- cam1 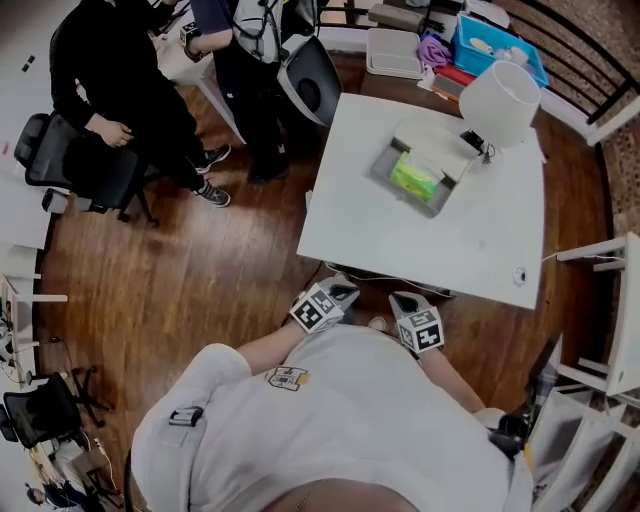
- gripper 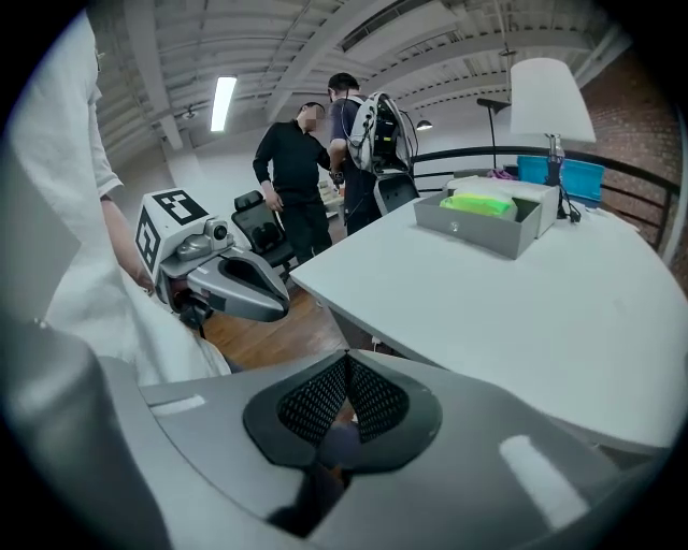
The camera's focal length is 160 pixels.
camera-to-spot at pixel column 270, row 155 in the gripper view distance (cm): 90
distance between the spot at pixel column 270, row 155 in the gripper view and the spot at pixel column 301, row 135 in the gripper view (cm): 27
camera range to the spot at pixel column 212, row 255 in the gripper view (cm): 15
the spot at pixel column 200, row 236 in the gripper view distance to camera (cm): 14
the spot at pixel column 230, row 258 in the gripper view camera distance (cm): 17
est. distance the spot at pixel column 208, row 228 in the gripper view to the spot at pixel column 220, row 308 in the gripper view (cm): 10
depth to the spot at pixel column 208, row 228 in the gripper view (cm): 15
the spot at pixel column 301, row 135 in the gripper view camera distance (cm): 93
